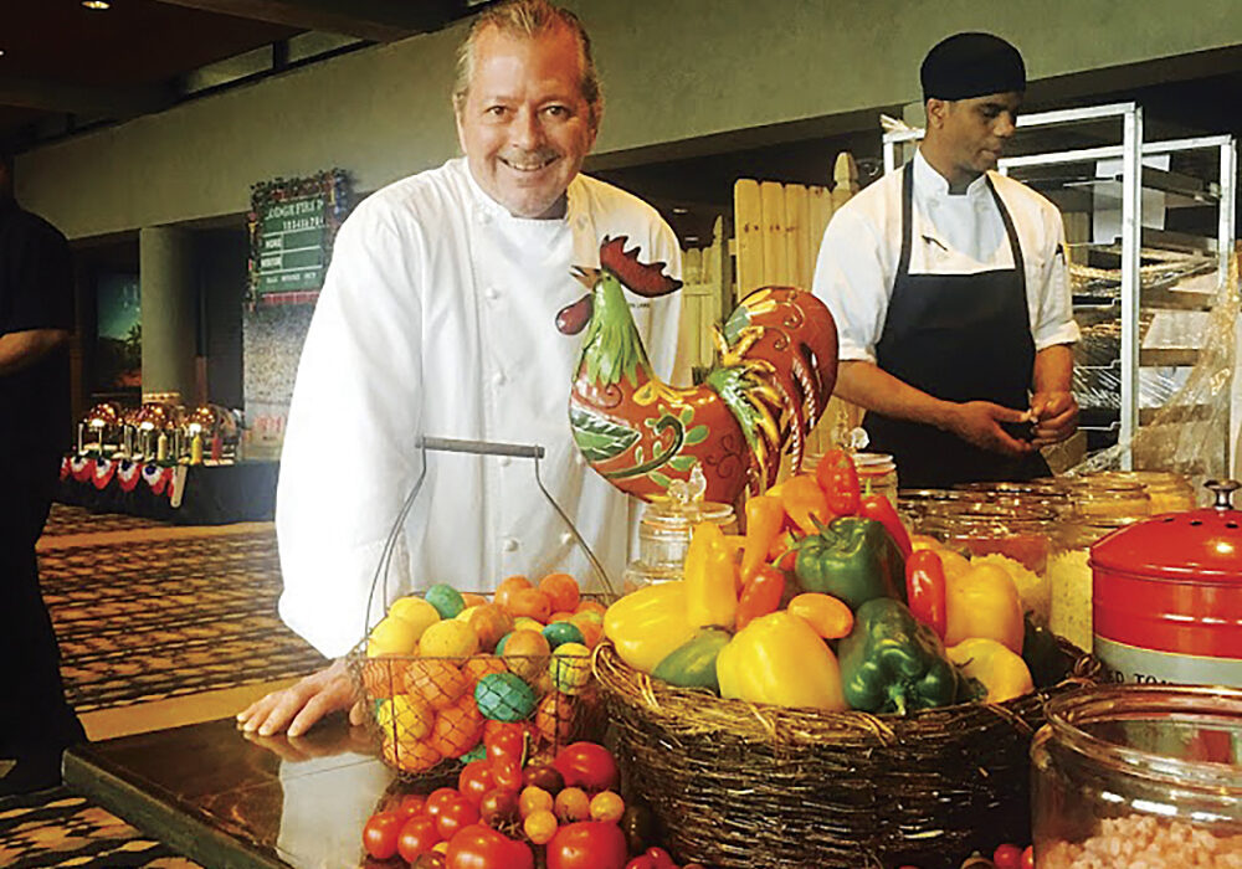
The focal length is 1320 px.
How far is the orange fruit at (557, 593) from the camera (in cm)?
140.2
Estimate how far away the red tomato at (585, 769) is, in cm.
107.3
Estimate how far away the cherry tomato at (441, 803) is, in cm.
104.2
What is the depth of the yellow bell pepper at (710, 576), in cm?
103.5
